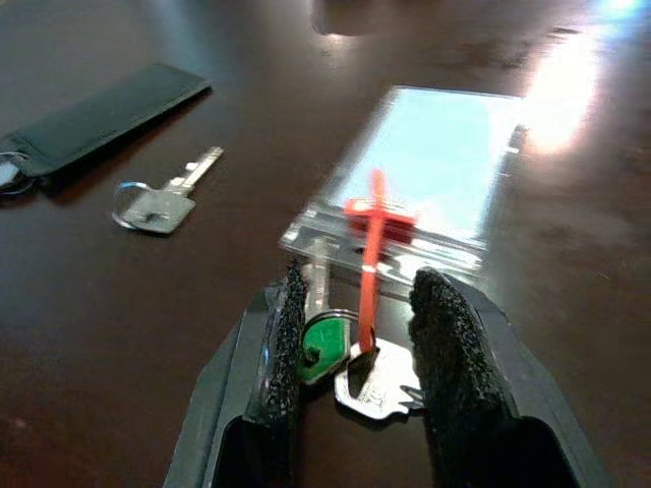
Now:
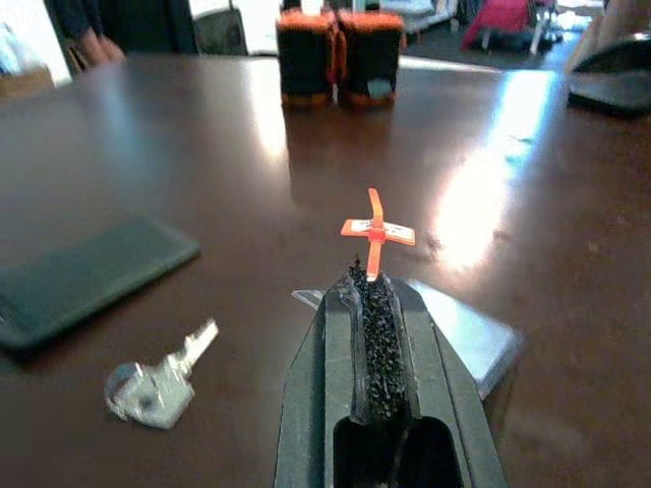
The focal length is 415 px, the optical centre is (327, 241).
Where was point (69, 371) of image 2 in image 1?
[88, 197]
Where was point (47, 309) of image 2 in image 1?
[64, 148]
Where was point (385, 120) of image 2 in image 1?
out of view
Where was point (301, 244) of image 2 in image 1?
[311, 68]
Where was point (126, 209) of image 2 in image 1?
[139, 62]
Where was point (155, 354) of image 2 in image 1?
[161, 178]
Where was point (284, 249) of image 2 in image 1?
[293, 75]
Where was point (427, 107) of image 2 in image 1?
out of view
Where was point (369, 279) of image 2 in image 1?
on the gripper
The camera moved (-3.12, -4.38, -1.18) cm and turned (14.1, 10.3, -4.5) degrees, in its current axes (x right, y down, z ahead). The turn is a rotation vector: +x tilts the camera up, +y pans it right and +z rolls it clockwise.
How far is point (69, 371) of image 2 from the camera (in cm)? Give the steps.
In image 1: (88, 197)
Lens distortion: small
With the camera's turn undone = (88, 197) rotated by (-14.1, -10.3, 4.5) degrees = (-23, 276)
Disparity in y = 276 − 371 = -95 px
Pixels from centre = 276 − 241 = 35 px
Depth = (focal length × move down − pixels from centre × move ahead) ÷ disparity = (415 × (-4.38) − 35 × (-1.18)) ÷ (-95) = (-1817.7 − (-41.3)) ÷ (-95) = -1776.4 ÷ (-95) = 18.7 cm
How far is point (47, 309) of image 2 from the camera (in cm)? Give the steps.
In image 1: (64, 148)
Lens distortion: small
With the camera's turn undone = (64, 148) rotated by (-14.1, -10.3, 4.5) degrees = (-38, 221)
Disparity in y = 221 − 309 = -88 px
Pixels from centre = 221 − 241 = -20 px
Depth = (focal length × move down − pixels from centre × move ahead) ÷ disparity = (415 × (-4.38) − (-20) × (-1.18)) ÷ (-88) = (-1817.7 − 23.6) ÷ (-88) = -1841.3 ÷ (-88) = 20.9 cm
